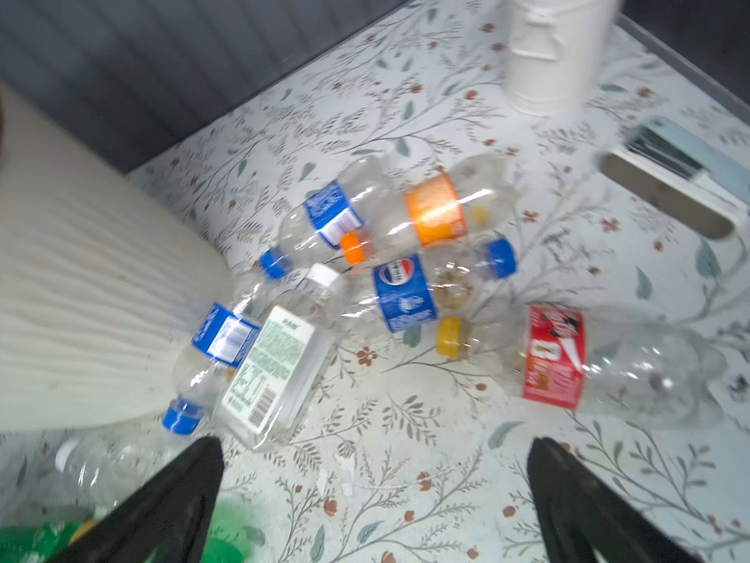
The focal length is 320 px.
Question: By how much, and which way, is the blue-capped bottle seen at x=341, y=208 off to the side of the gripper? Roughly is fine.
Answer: Left: 3 cm.

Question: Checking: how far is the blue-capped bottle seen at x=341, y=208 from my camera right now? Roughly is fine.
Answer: 30 cm.

